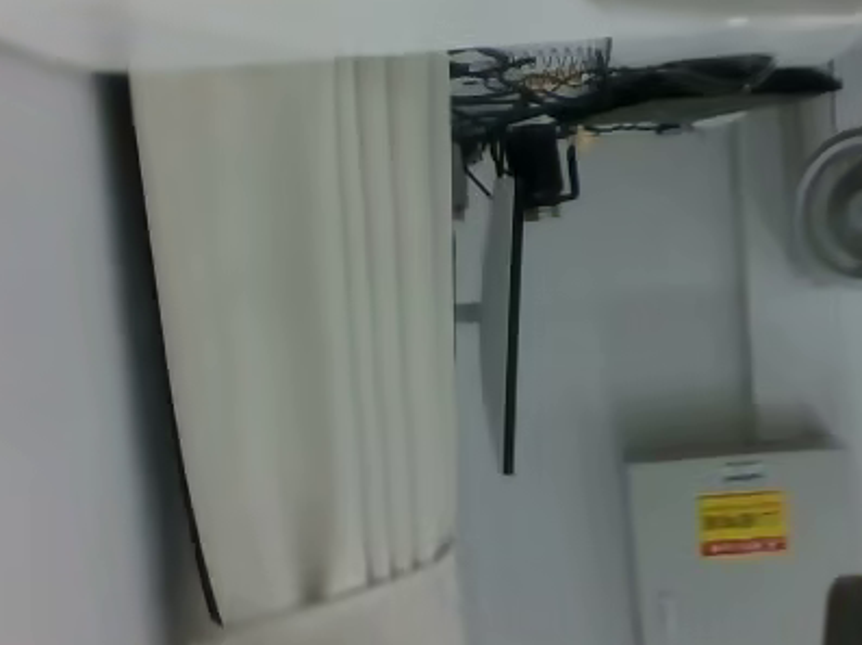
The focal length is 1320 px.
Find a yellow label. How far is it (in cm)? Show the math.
Pixel: (741, 522)
Edges: (698, 527), (789, 522)
Size in pixels = sqrt((789 - 698)**2 + (527 - 522)**2) = 91 px
Actual size ~ 24.1 cm
Distance = focal length * actual size / size in pixels = 1320 * 24.1 / 91 = 349.6 cm
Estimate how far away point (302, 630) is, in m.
0.816
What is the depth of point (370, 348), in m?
0.789
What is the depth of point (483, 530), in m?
3.629
